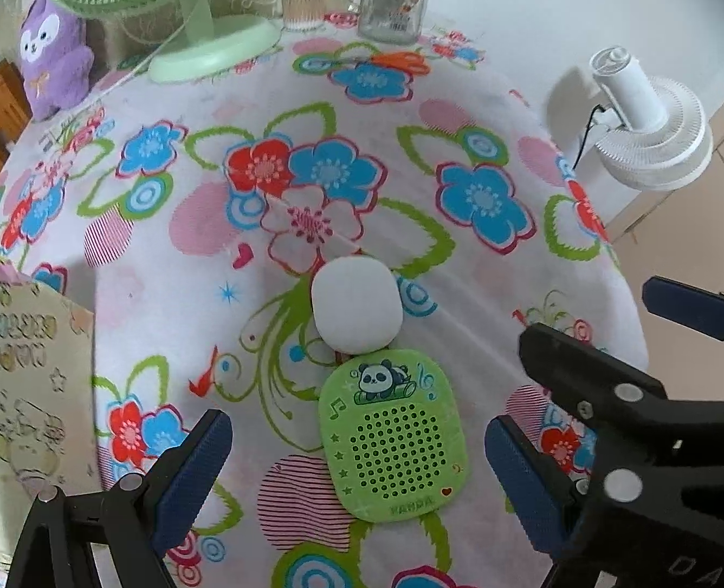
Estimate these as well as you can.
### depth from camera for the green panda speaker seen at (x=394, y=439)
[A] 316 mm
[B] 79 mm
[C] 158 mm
[C]

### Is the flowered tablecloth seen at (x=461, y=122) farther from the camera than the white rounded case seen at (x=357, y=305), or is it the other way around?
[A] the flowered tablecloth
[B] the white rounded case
[A]

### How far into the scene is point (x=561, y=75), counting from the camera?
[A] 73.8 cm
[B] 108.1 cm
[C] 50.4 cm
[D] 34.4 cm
[C]

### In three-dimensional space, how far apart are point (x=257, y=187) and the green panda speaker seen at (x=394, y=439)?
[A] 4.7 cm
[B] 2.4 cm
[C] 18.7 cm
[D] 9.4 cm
[C]

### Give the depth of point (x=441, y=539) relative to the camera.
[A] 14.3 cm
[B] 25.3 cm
[A]

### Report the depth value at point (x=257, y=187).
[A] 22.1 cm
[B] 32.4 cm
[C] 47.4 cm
[A]

